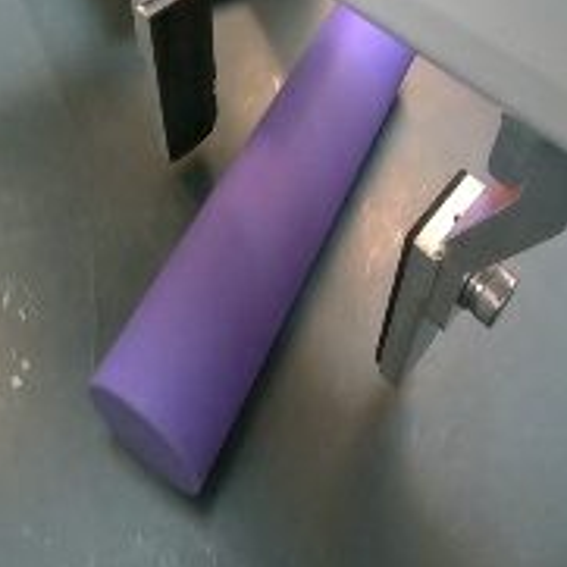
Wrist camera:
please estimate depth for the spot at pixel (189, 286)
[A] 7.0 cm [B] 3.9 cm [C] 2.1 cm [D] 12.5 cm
[D] 12.5 cm
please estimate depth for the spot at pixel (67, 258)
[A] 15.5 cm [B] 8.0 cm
[A] 15.5 cm
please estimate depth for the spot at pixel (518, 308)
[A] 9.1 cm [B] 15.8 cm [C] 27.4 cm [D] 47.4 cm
[B] 15.8 cm
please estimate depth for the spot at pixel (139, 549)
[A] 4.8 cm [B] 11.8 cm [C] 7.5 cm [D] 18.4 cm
[B] 11.8 cm
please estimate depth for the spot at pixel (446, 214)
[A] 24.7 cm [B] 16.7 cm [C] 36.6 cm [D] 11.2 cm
[D] 11.2 cm
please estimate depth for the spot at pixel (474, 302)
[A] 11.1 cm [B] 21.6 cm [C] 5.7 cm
[A] 11.1 cm
